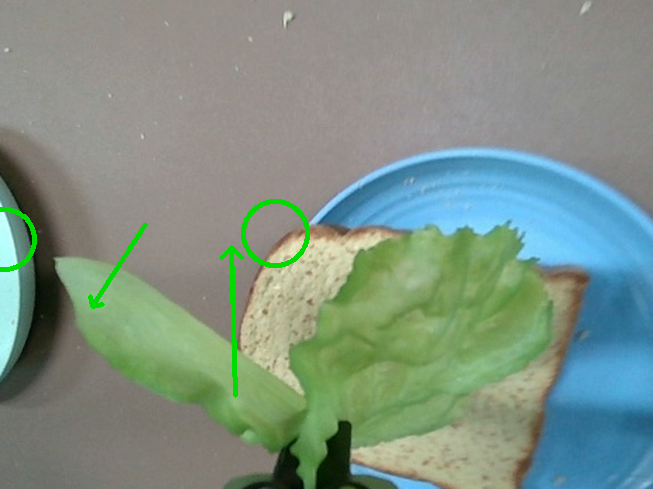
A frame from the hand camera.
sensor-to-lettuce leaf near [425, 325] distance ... 14.9cm
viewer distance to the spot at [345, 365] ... 14.8cm
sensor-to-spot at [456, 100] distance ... 25.3cm
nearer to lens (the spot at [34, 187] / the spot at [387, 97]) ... the spot at [387, 97]
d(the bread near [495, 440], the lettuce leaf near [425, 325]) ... 11.5cm
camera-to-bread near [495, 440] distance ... 23.3cm
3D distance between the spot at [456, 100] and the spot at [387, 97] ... 3.4cm
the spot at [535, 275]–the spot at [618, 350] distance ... 10.4cm
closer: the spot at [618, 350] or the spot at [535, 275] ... the spot at [535, 275]
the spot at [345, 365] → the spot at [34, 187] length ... 31.0cm
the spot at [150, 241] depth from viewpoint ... 33.6cm
